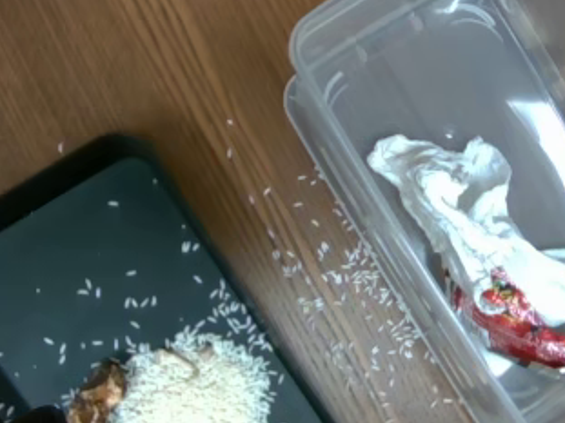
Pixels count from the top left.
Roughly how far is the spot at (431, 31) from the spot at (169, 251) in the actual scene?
It comes to 24.1 cm.

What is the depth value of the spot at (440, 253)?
Its depth is about 38.0 cm.

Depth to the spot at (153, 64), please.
Around 41.3 cm.

